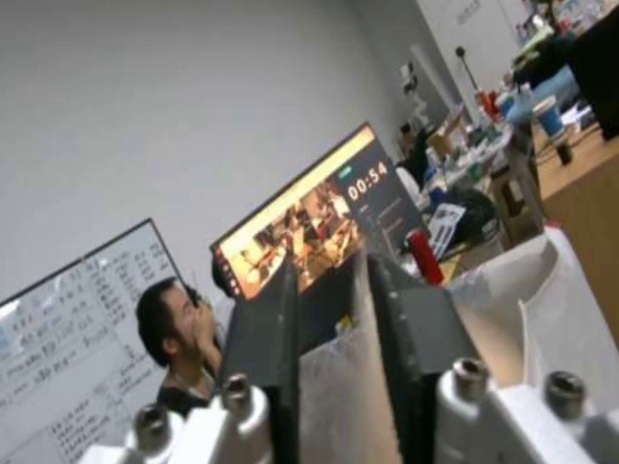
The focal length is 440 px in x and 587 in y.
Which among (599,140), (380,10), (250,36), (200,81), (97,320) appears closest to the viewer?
(599,140)

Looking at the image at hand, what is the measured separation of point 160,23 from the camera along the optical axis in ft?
12.459

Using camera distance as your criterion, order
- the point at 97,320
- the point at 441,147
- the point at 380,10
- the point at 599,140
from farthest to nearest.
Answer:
the point at 380,10 → the point at 441,147 → the point at 97,320 → the point at 599,140

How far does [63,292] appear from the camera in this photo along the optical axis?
90.81 inches

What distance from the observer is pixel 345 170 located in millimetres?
1442

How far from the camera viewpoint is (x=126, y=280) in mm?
2588

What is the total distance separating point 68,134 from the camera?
2812 millimetres

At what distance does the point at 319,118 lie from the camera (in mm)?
4985

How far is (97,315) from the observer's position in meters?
2.386

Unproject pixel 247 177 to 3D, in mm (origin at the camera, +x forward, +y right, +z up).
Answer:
(3831, -544, 352)

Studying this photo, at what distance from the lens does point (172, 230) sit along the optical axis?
3082 millimetres

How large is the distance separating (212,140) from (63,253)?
59.36 inches

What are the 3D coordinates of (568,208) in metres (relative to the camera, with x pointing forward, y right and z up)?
(1.267, 0.733, 0.048)

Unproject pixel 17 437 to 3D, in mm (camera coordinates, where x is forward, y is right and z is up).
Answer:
(1939, -1351, -711)

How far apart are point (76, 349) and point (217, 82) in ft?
7.660

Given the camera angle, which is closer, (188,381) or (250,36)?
(188,381)

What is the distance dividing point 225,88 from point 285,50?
1.196 metres

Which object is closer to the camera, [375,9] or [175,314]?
[175,314]

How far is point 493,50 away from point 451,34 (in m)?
0.512

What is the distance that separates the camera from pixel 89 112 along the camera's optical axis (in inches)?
117.51

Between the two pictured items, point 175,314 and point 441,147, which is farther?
point 441,147

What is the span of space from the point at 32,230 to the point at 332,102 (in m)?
3.608

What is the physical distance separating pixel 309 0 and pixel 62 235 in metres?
4.287
